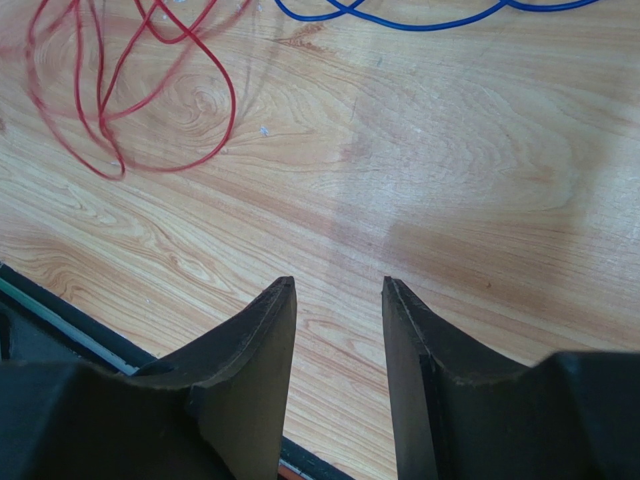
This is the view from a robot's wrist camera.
Distance of the spot at pixel (x=207, y=302) from the lens (mm)? A rough figure will do. Answer: about 248 mm
Now determine: the spot at pixel (x=183, y=241) or the spot at pixel (x=67, y=326), which is farther from the camera? Answer: the spot at pixel (x=67, y=326)
distance camera the spot at pixel (x=190, y=37)
Give it in mm. A rough figure will do. Answer: about 212 mm
What's the camera depth reading for the spot at pixel (x=575, y=181) (mm)? A rough figure will do. Answer: about 141 mm
Can you tell if the spot at pixel (x=465, y=253) is closer to the camera than the spot at pixel (x=25, y=51)? (Y/N) Answer: Y
